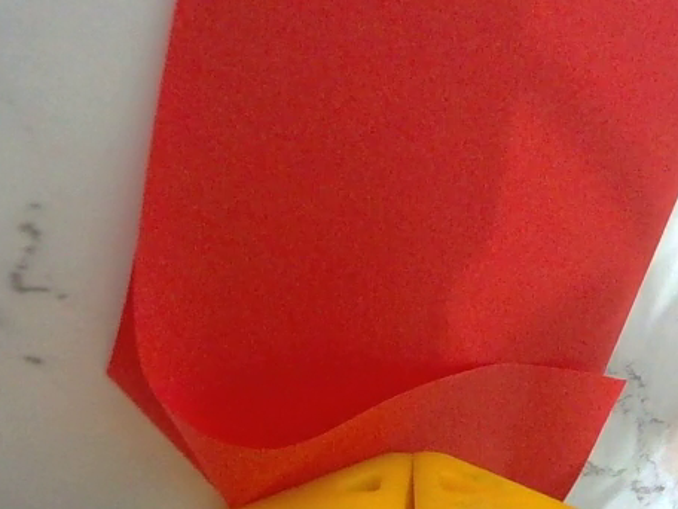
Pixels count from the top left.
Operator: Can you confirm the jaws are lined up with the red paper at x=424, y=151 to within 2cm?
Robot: no
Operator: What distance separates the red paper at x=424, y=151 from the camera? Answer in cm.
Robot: Depth: 7.1cm.
